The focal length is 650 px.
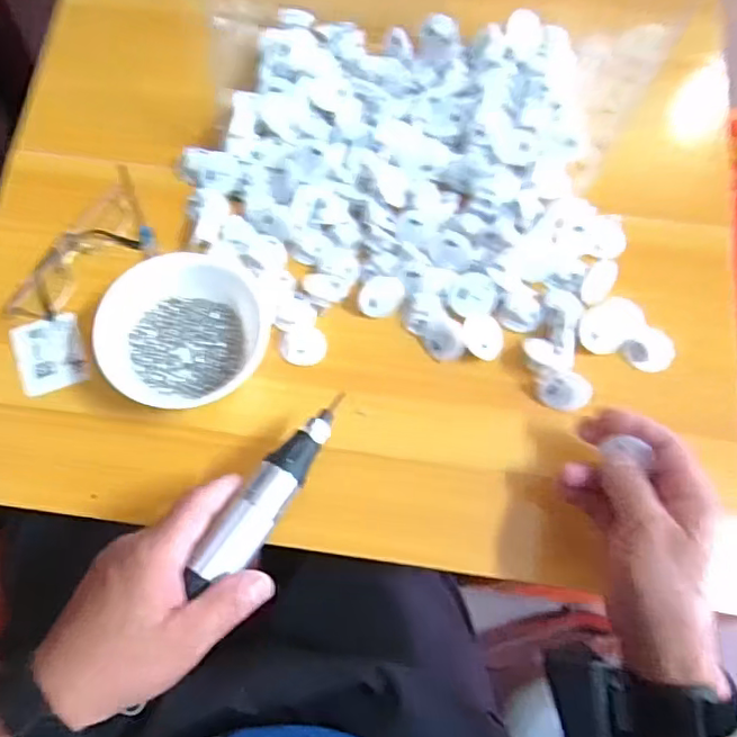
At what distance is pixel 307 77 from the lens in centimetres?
55.4

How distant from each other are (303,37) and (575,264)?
0.29 meters

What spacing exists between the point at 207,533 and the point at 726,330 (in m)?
0.42

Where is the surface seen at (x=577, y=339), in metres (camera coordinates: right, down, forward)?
(0.148, -0.019, 0.500)

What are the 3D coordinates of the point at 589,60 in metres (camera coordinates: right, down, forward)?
(0.168, -0.240, 0.561)

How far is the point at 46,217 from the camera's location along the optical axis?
1.653ft

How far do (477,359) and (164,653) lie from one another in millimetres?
301

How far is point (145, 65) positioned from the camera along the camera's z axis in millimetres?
703

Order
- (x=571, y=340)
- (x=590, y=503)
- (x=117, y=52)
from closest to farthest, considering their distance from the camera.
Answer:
(x=590, y=503) < (x=571, y=340) < (x=117, y=52)

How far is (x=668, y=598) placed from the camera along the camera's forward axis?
380 millimetres

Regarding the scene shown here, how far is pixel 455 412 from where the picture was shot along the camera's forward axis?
1.596 ft

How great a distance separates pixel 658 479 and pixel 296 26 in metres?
0.46

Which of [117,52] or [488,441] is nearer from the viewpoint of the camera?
[488,441]

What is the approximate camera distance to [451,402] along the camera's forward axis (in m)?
0.49

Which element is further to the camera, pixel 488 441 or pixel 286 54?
pixel 286 54

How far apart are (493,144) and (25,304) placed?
39.0cm

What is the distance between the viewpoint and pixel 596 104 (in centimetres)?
55.7

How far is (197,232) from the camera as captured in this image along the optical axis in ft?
1.64

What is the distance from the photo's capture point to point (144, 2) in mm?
679

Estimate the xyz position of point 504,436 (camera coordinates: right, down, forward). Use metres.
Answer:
(0.094, 0.050, 0.479)

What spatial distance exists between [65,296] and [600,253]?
0.42m

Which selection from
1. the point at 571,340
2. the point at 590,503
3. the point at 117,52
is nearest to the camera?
the point at 590,503

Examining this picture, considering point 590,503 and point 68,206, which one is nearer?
point 590,503
